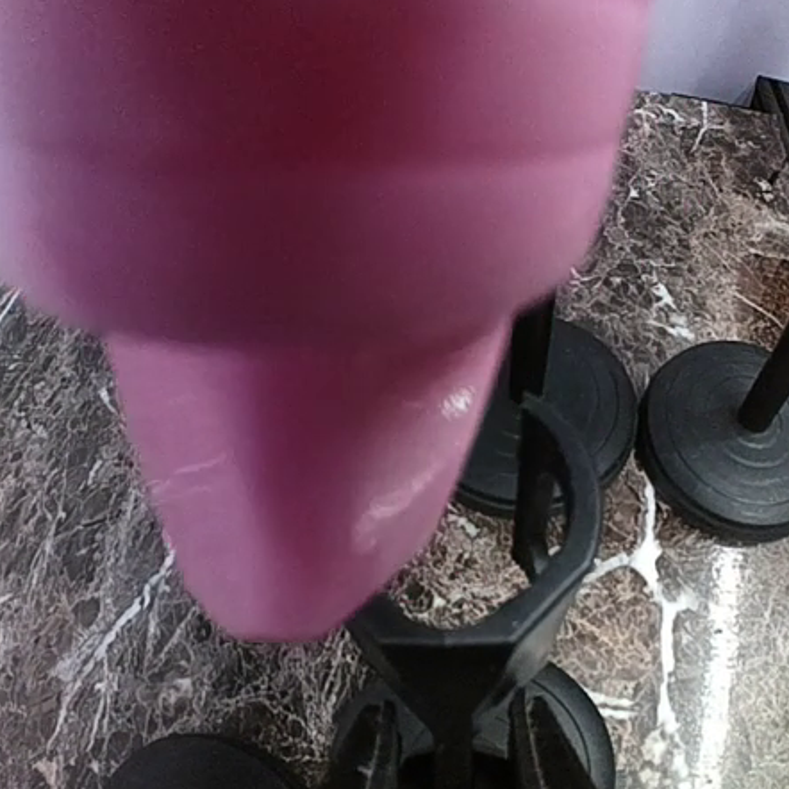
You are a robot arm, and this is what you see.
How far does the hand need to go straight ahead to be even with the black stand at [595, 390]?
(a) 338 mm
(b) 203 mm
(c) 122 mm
(b)

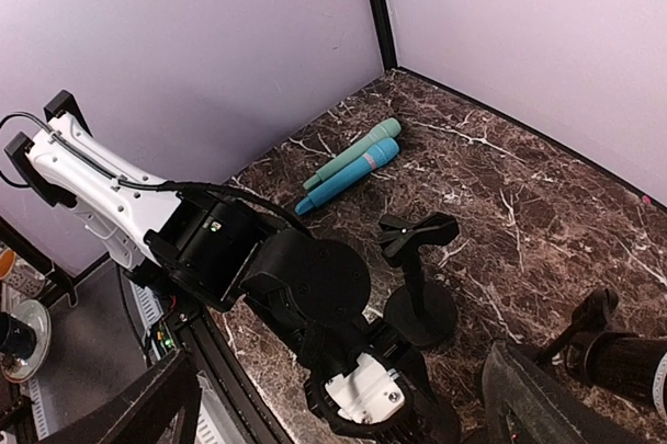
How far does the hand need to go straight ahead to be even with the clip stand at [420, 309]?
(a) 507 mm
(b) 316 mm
(b)

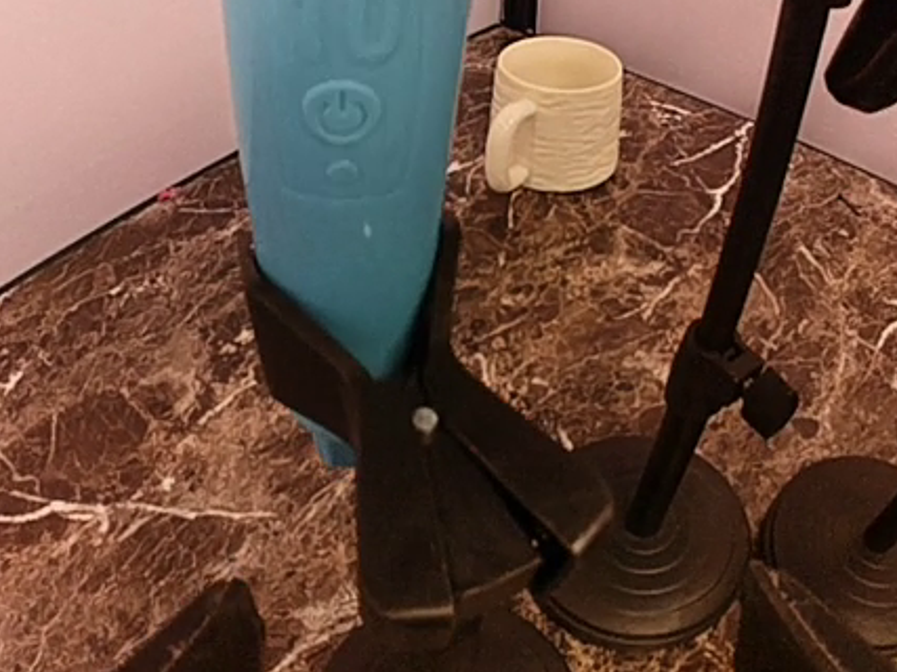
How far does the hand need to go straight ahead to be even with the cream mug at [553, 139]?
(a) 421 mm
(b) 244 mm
(a)

